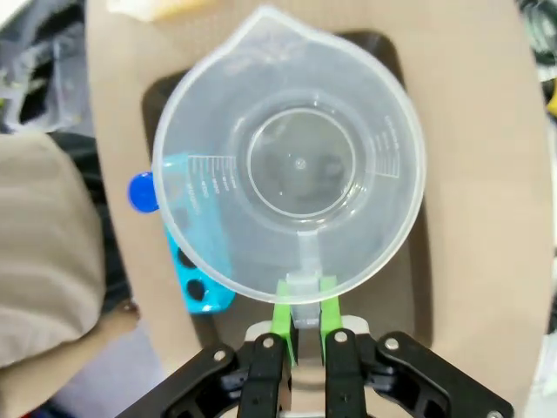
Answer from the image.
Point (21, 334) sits 288 millimeters from the camera.
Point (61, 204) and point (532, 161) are 642 millimeters apart.
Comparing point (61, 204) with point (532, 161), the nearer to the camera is point (532, 161).
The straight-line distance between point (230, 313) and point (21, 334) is 291 millimeters.
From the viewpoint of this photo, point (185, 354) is 409 millimeters away.
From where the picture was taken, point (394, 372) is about 91 millimeters away.
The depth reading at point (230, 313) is 384 millimeters.
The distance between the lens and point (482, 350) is 360 millimeters.
